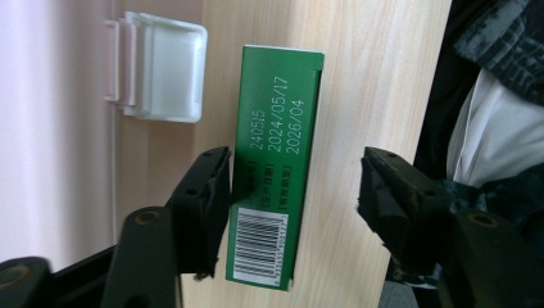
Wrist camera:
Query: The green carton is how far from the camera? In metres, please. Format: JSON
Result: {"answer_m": 0.078}
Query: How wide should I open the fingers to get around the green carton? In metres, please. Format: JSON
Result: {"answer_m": 0.024}
